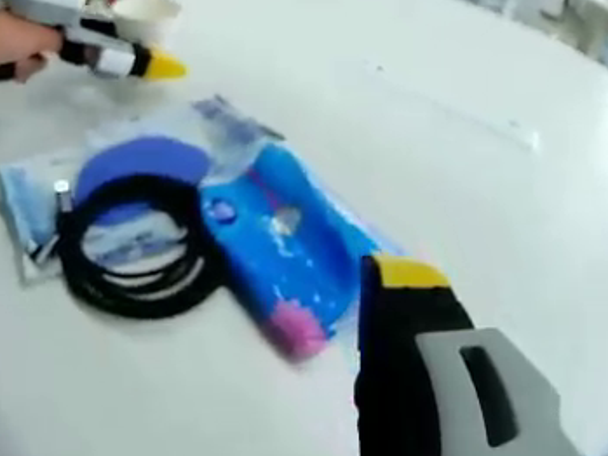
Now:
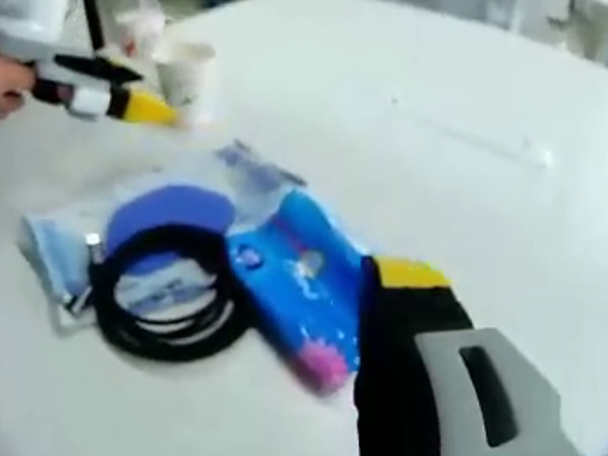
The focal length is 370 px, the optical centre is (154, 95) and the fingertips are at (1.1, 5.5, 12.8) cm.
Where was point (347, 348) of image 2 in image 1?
[323, 313]
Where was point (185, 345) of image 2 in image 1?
[153, 301]
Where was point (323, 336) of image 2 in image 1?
[297, 298]
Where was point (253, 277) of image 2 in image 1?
[225, 232]
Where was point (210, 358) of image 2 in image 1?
[179, 316]
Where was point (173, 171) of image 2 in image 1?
[149, 121]
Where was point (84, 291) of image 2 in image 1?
[50, 240]
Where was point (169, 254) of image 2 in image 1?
[140, 205]
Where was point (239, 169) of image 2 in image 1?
[217, 123]
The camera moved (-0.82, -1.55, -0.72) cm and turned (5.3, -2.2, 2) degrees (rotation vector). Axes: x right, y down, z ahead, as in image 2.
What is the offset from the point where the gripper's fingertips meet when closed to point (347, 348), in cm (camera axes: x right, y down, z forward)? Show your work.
In image 1: (323, 313)
Lens distortion: too large to triangulate
Depth ≈ 15.1 cm
Right of the camera ≈ 10.9 cm
Down from the camera ≈ 14.4 cm
From the fingertips = (right, down, depth) − fingertips = (10.9, 14.4, 15.1) − (1.1, 5.5, 12.8) = (9.8, 8.9, 2.3) cm
Would closing now pinch that exact spot? no
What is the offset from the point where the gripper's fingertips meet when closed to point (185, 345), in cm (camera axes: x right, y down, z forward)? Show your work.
In image 1: (153, 301)
Lens distortion: too large to triangulate
Depth ≈ 18.6 cm
Right of the camera ≈ 1.9 cm
Down from the camera ≈ 15.2 cm
From the fingertips = (right, down, depth) − fingertips = (1.9, 15.2, 18.6) − (1.1, 5.5, 12.8) = (0.8, 9.7, 5.8) cm
Would closing now pinch that exact spot? no
